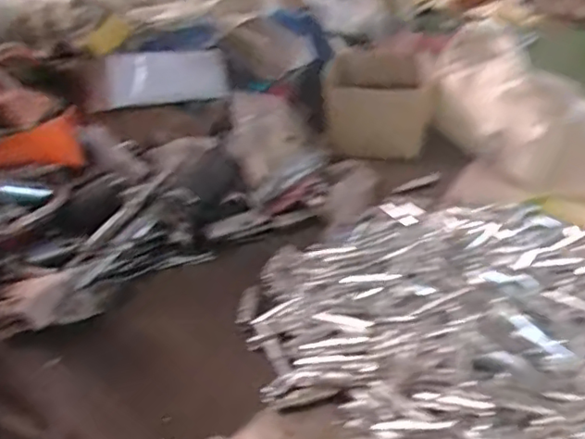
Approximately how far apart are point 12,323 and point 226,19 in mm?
490

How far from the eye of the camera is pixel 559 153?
27.45 inches

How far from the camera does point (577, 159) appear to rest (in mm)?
686

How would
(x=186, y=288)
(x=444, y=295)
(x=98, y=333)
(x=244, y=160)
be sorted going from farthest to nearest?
1. (x=244, y=160)
2. (x=186, y=288)
3. (x=98, y=333)
4. (x=444, y=295)

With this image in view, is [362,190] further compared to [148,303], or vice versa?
[362,190]

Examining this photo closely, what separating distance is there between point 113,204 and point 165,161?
83 millimetres

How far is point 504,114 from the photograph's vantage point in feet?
2.321

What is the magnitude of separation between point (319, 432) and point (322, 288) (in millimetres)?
130

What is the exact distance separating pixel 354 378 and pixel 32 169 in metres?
0.420

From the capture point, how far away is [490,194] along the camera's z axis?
712 millimetres

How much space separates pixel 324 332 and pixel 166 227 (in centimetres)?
23.2

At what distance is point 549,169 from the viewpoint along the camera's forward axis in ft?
2.309

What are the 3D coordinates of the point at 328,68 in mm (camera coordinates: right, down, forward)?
(51, -216, 823)

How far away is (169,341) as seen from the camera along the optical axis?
0.537 meters

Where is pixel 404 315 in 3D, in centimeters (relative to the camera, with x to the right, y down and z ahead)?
(8.8, 7.5, 45.4)

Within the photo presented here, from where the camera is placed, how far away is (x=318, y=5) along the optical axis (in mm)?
1128

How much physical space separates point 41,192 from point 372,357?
398mm

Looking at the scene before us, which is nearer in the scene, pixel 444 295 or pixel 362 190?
pixel 444 295

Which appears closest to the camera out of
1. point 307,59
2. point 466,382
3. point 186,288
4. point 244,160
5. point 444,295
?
point 466,382

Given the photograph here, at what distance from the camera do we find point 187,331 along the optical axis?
1.806 feet

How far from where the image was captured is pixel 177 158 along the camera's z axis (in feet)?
2.286

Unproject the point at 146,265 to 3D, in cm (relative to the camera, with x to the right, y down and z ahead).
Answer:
(-15.3, 4.8, 59.7)

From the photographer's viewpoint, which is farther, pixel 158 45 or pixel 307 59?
pixel 307 59
